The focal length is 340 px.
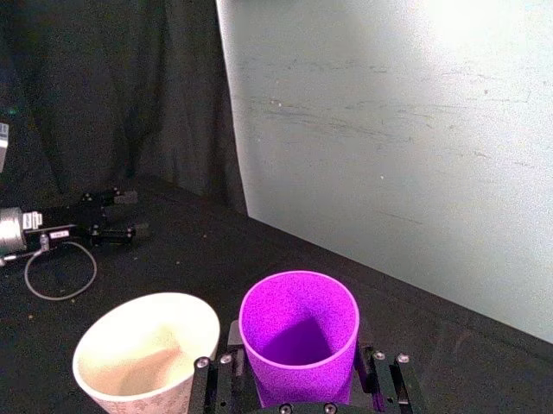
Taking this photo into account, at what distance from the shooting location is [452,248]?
0.755 m

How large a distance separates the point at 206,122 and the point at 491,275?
83.2cm

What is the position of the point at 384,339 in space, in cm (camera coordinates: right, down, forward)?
(13.6, 16.6, 42.6)

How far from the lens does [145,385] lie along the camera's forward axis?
0.355 meters

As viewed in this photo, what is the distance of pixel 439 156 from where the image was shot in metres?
0.706

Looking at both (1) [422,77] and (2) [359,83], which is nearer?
(1) [422,77]

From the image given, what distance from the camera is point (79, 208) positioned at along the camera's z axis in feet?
1.583

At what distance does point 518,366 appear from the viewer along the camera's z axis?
382 millimetres

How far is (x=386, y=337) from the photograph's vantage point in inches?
16.86

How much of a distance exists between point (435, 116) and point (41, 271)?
0.775 m

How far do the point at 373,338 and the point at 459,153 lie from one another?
17.47 inches

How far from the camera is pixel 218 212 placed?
73.5cm

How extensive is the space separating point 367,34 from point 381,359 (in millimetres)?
736

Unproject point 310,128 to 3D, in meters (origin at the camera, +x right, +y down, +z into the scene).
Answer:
(0.092, -0.208, 0.901)

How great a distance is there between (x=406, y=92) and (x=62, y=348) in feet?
2.415

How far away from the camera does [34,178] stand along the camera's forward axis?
2.639ft

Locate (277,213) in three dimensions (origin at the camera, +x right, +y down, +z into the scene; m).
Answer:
(0.006, 0.020, 1.114)

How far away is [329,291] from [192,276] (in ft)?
1.390

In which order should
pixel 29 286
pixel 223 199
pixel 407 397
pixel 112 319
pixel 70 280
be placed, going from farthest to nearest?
1. pixel 223 199
2. pixel 70 280
3. pixel 29 286
4. pixel 112 319
5. pixel 407 397

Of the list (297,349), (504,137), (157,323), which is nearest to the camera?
(297,349)

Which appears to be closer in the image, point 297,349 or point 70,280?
point 297,349

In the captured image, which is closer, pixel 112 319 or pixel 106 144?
pixel 112 319

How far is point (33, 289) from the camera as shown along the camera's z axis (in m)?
0.515
